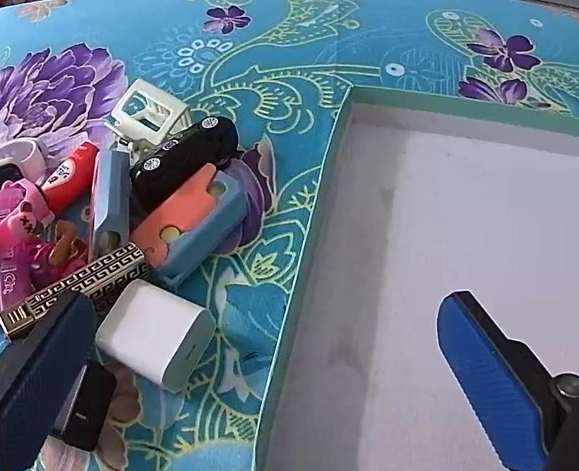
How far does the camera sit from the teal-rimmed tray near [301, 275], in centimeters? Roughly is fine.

Somewhere near 20 centimetres.

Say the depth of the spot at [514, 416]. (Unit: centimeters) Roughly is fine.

Somewhere near 7 centimetres.

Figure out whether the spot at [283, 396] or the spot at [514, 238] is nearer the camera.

The spot at [283, 396] is in front.

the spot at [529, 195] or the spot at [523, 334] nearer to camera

It looks like the spot at [523, 334] is nearer.

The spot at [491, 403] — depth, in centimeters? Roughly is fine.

About 8 centimetres.

